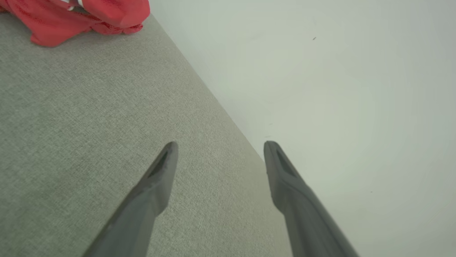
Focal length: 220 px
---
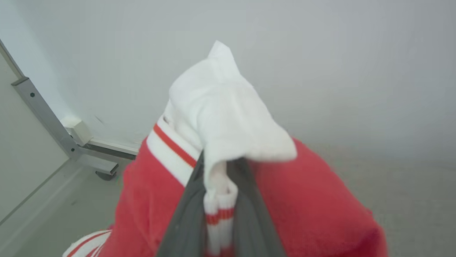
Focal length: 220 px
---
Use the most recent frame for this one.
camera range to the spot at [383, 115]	40.3 centimeters
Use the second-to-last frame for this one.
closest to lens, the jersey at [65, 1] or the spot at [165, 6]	The jersey at [65, 1]
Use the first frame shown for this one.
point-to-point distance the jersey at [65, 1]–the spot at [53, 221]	16.4 centimeters
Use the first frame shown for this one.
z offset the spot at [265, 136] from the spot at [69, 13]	50.7 centimeters
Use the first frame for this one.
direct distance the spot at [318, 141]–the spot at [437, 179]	44.3 centimeters
